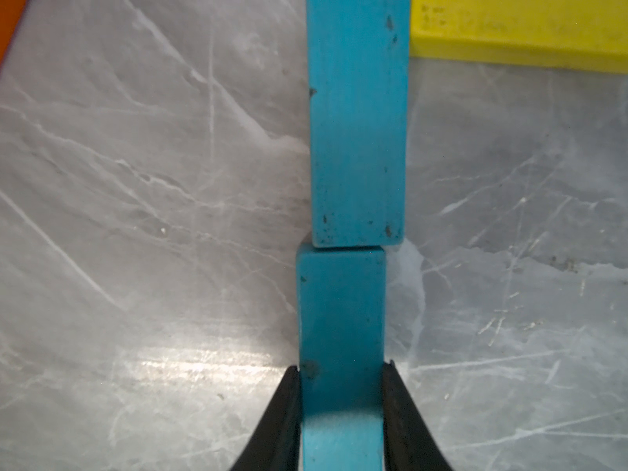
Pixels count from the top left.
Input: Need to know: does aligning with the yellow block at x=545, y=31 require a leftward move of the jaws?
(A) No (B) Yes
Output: A
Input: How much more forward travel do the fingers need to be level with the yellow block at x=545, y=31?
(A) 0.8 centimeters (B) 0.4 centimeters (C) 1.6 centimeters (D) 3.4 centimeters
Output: D
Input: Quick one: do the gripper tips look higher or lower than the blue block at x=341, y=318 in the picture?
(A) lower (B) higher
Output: A
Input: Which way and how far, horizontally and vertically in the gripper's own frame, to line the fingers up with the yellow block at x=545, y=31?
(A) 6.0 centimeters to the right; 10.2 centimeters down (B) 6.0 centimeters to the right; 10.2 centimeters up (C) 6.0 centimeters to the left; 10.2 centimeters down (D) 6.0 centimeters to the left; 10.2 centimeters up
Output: B
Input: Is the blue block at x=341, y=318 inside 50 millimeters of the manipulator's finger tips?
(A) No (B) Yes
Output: B
